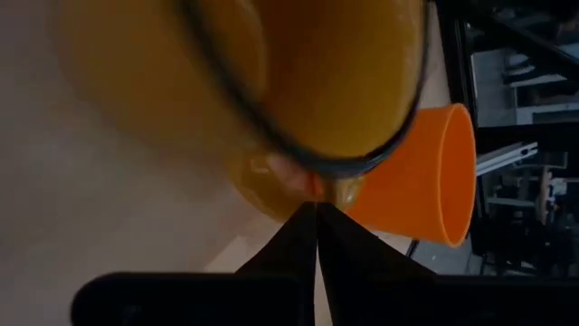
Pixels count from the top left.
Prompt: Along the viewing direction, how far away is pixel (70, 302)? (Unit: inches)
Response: Around 4.4 in.

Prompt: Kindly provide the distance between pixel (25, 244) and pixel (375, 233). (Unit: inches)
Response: Around 10.5 in.

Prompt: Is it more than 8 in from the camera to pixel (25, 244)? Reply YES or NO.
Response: NO.

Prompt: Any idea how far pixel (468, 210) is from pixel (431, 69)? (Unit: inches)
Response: Around 10.6 in.

